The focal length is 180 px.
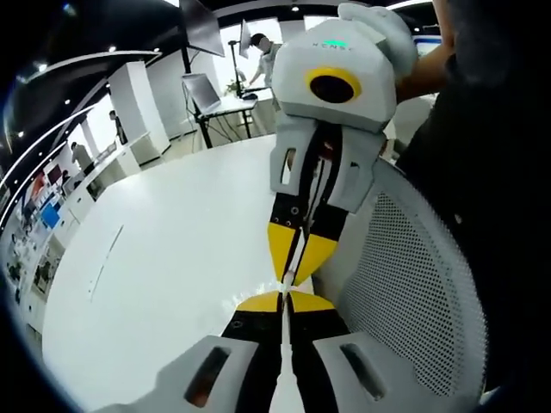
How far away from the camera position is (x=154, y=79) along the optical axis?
2962mm

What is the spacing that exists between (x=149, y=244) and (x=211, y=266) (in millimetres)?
216

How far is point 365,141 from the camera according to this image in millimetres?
112

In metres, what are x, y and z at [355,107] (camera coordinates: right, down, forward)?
(0.040, -0.053, 0.082)

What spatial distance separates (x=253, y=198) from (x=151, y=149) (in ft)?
13.870

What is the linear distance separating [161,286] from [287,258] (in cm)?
29.9

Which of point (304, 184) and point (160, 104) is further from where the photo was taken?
point (160, 104)

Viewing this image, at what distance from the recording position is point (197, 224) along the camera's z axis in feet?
1.308

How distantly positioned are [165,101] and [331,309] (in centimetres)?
529.4

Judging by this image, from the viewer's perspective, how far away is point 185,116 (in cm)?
385.7

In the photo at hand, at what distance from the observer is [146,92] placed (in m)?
2.773

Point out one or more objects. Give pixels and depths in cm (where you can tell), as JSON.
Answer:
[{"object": "monitor", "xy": [200, 90], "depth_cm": 74.9}, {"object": "white table", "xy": [172, 257], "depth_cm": 33.2}, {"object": "resealable bag", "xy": [283, 356]}]

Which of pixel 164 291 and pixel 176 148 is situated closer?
pixel 164 291

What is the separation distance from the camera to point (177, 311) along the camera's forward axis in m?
0.240

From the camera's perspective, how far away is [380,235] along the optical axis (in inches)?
8.24

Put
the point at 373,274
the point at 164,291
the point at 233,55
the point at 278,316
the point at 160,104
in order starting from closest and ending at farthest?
the point at 278,316
the point at 373,274
the point at 164,291
the point at 233,55
the point at 160,104

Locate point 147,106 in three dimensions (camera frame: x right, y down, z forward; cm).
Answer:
(-309.3, -234.6, 290.1)

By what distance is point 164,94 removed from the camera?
330.2 centimetres
